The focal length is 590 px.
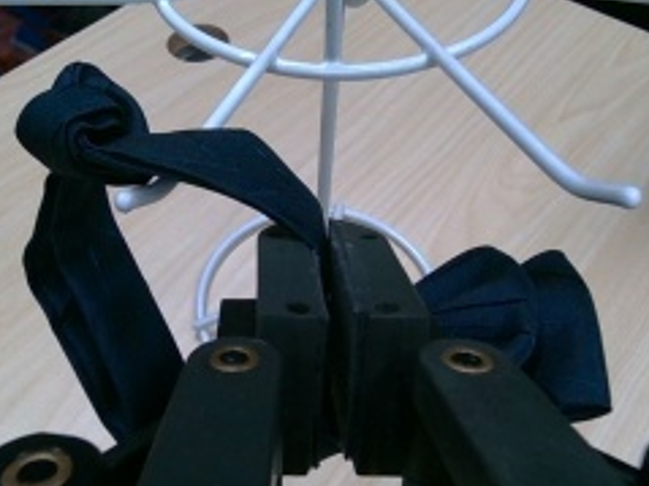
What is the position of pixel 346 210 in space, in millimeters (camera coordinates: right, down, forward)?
(12, -20, 374)

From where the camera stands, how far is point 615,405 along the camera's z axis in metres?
0.312

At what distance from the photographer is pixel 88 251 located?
10.9cm

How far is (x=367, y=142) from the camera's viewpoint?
416mm

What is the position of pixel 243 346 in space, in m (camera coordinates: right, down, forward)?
(-0.011, 0.014, 0.078)

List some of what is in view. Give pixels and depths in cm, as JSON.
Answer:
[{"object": "navy strip", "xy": [74, 237], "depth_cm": 10.8}]

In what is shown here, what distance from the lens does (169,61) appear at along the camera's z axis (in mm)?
459

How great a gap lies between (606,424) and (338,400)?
0.263 meters

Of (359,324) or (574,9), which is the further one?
(574,9)

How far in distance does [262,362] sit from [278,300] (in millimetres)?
16

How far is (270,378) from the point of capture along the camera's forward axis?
0.236ft

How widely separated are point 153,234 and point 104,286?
256 mm

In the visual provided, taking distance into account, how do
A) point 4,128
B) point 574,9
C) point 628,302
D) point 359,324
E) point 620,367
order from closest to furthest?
point 359,324 < point 620,367 < point 628,302 < point 4,128 < point 574,9

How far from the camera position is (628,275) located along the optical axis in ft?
1.191

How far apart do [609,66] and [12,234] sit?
45.5cm

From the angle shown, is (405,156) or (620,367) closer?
(620,367)

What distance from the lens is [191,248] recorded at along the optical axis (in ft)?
1.157

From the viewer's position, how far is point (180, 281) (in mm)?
338
